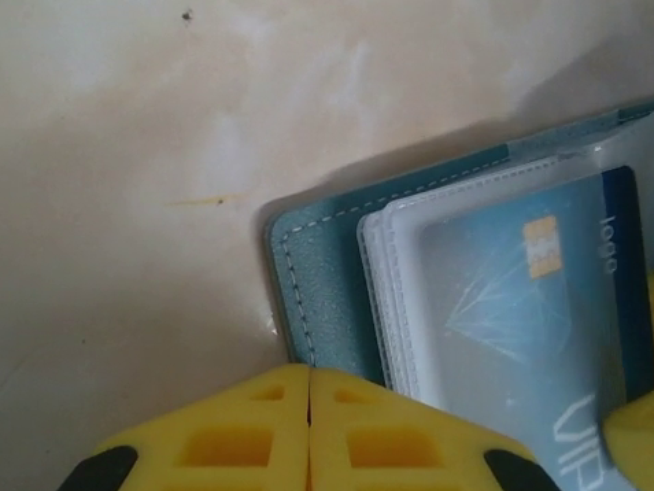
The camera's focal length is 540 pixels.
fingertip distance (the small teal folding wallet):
25 millimetres
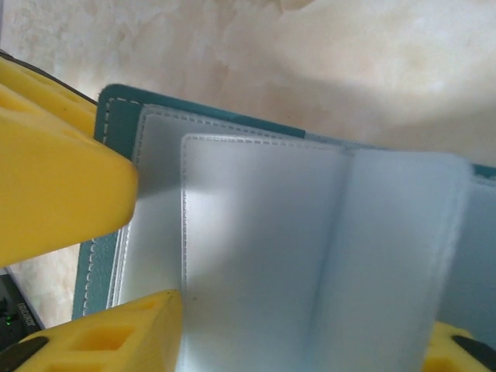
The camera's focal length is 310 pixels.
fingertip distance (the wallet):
30 millimetres
